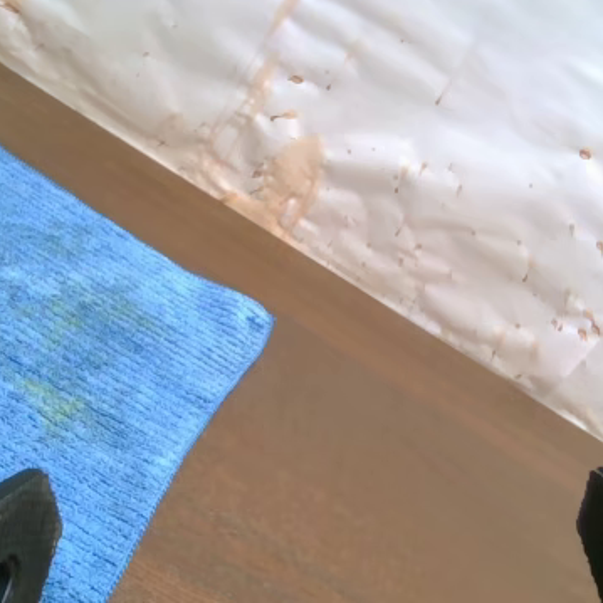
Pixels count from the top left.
### Robot, how far forward along the gripper's pointing direction is the blue cloth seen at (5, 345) from your fingertips?
A) 67.0 cm
B) 35.3 cm
C) 127.3 cm
D) 18.6 cm
D

### left or right of the jaws: the blue cloth
A) left
B) right
A

